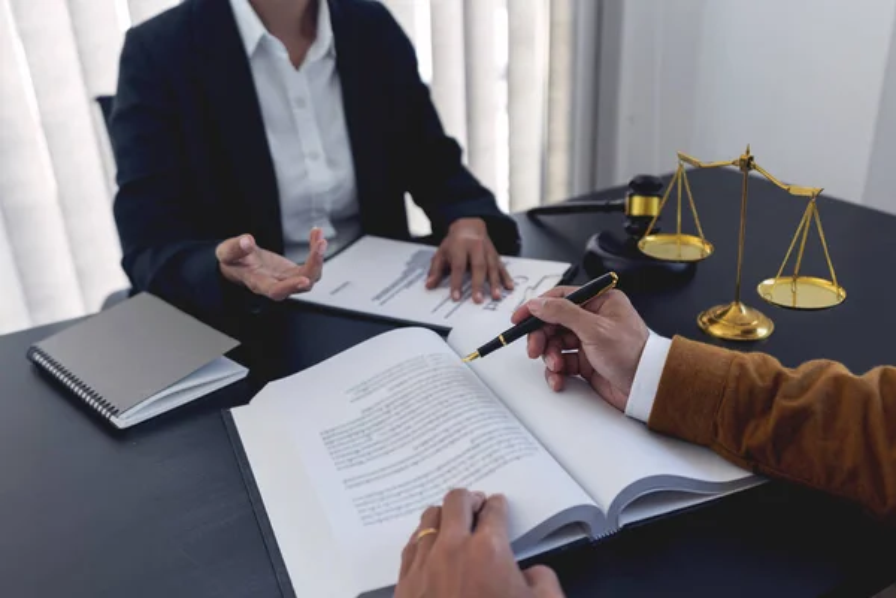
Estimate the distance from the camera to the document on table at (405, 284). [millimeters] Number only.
1163
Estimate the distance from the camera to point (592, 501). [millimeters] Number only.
803
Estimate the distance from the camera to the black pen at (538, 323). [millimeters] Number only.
955
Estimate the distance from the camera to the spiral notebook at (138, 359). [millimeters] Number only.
1003
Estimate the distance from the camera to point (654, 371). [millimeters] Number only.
889
